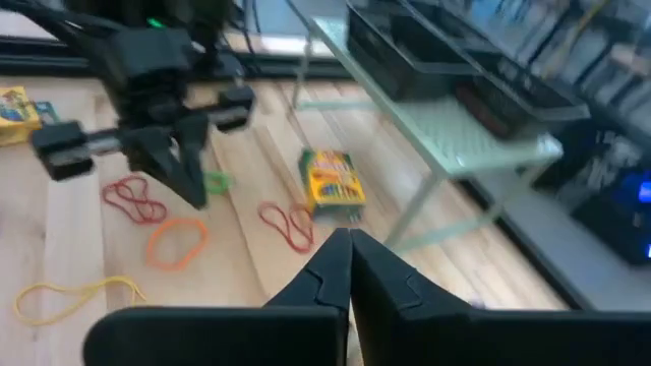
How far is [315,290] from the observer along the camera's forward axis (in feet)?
0.212

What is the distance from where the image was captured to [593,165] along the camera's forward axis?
2.189m

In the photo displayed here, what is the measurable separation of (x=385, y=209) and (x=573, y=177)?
7.881 feet

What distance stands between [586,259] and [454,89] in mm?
2125

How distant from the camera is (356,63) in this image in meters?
0.427

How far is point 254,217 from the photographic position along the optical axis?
404 mm

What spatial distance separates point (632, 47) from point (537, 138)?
2.708 m

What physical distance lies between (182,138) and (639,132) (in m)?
2.699

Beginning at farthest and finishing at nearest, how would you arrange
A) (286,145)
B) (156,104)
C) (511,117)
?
(286,145)
(511,117)
(156,104)

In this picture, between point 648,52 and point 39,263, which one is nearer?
point 39,263

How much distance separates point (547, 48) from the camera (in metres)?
2.867

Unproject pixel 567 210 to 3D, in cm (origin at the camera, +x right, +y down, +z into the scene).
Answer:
(164.8, 17.3, 219.9)

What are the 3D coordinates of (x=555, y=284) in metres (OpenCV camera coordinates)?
(0.329, 0.139, 0.460)

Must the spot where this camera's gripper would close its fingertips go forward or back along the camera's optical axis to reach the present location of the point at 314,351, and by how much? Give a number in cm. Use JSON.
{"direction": "back", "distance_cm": 7.5}

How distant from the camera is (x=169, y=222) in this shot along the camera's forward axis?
365 millimetres

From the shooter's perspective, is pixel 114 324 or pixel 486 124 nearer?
pixel 114 324

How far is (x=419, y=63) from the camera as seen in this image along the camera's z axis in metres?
0.470

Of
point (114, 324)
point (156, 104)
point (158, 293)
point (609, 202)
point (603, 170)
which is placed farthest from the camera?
point (603, 170)

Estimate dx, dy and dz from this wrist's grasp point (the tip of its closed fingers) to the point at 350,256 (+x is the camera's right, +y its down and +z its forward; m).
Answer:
(-0.004, 0.000, -0.026)

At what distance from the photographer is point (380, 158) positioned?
56.4 cm

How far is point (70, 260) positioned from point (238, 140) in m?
0.253

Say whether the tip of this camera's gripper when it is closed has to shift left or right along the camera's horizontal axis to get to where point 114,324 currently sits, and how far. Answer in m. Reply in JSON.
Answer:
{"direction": "left", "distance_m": 0.032}

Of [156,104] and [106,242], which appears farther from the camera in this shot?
[106,242]

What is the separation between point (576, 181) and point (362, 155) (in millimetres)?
2435

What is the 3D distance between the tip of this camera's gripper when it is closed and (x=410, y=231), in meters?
0.375

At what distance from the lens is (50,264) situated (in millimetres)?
301

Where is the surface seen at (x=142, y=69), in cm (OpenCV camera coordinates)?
(-13.2, -8.5, 24.1)
